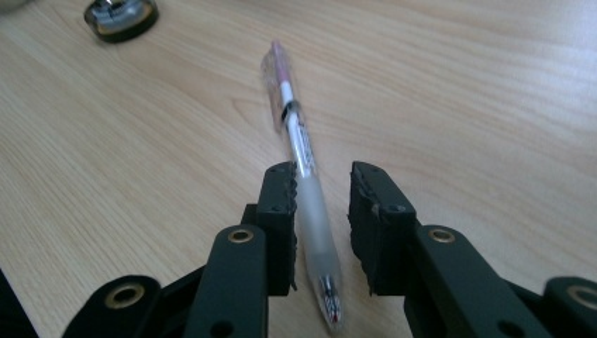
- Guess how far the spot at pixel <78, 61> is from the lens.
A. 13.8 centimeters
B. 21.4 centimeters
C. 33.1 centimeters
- B.
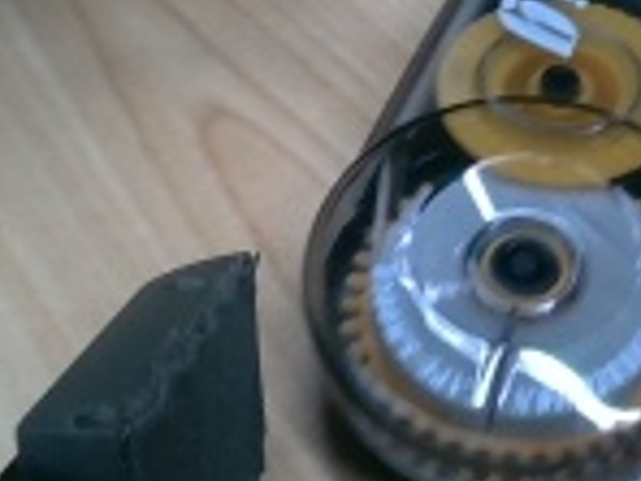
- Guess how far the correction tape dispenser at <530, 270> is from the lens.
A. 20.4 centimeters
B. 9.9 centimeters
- B.
